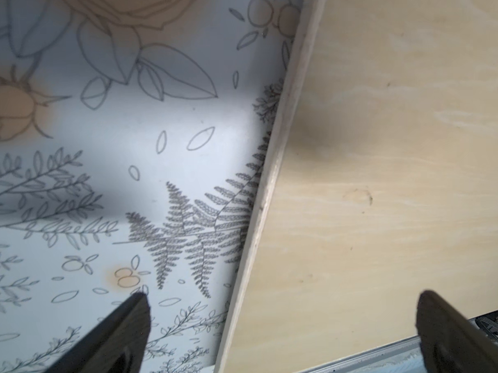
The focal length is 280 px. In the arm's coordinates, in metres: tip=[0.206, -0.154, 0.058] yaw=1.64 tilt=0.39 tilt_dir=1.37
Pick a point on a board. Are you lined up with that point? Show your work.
Board: pixel (466, 161)
Where the gripper would land: (253, 231)
Offset right in the image ≈ 0.118 m
Offset up in the image ≈ 0.007 m
Image right, in the arm's axes = (cos(yaw), sin(yaw)) = (cos(1.64), sin(1.64)) = (-0.069, 0.998)
Image up, in the arm's axes = (-sin(yaw), cos(yaw)) = (-0.998, -0.069)
Move = offset right × image right + offset up × image up = 0.118 × (-0.069, 0.998) + 0.007 × (-0.998, -0.069) = (-0.015, 0.117) m
New position = tip + move = (0.206, -0.154) + (-0.015, 0.117) = (0.191, -0.037) m
Length of the move = √((-0.015)² + 0.117²) = 0.118 m
Lined up (within 0.02 m)? 0.118 ≥ 0.02, so no
